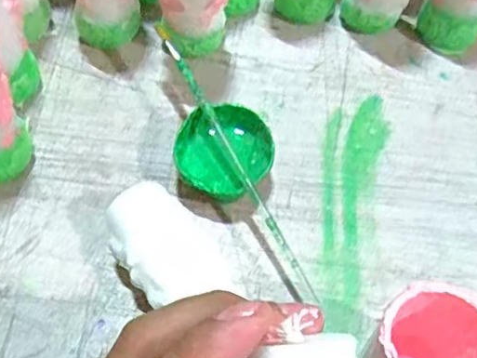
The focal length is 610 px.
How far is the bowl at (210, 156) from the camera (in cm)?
34.7
